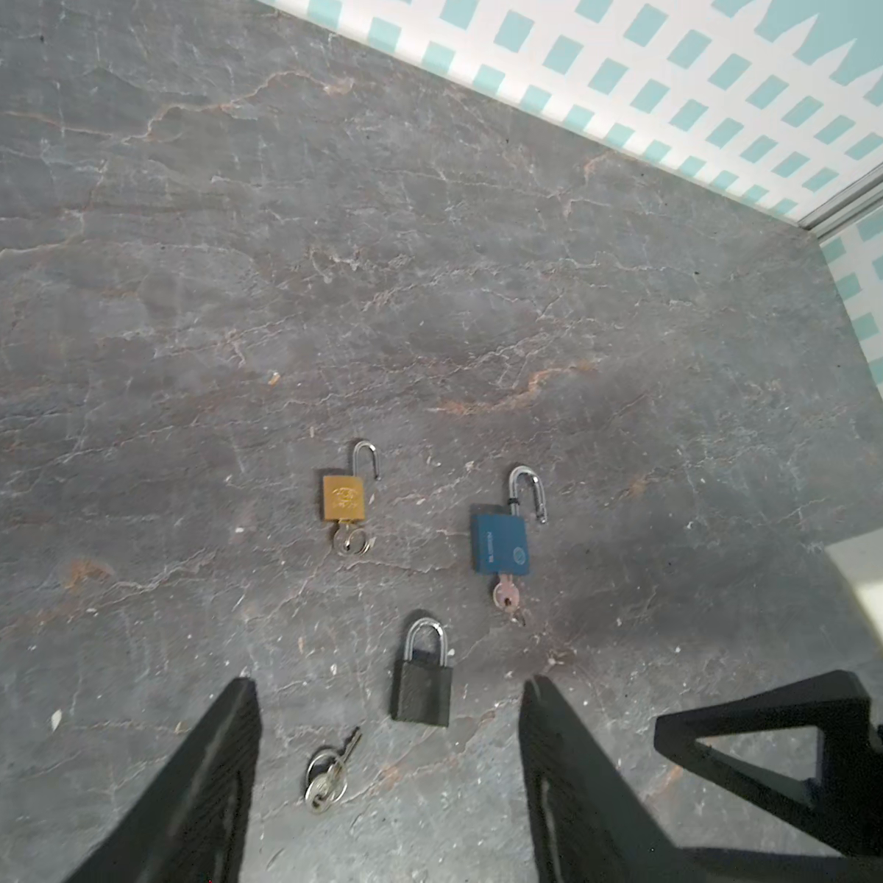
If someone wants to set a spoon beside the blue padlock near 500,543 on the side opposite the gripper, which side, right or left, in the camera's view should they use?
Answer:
right
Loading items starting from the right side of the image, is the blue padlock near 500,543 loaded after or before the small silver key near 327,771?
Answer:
before
